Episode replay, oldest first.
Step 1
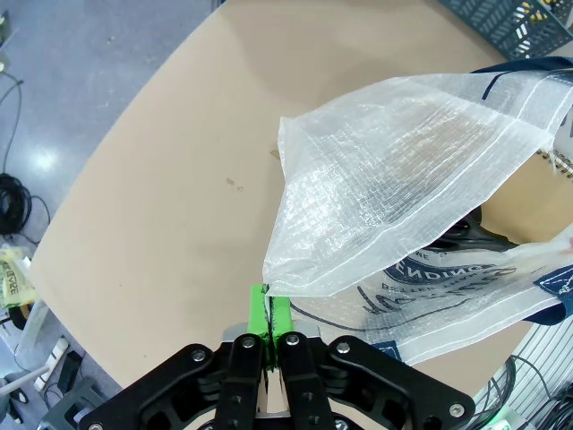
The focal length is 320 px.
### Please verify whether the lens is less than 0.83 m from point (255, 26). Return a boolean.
true

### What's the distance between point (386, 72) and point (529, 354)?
around 0.43 m

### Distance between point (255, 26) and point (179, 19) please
around 1.22 m

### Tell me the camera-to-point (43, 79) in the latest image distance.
around 1.31 m

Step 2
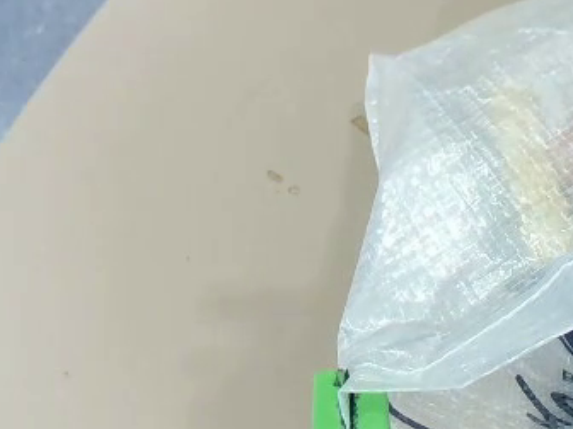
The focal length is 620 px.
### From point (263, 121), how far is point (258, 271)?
around 0.09 m

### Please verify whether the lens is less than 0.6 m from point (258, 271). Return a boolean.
true

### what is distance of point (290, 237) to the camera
around 0.36 m

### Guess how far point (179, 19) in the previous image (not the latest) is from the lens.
around 1.25 m

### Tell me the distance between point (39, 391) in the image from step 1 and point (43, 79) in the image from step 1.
around 1.80 m

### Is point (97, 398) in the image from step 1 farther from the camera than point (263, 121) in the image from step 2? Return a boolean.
true

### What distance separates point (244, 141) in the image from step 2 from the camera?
around 0.37 m

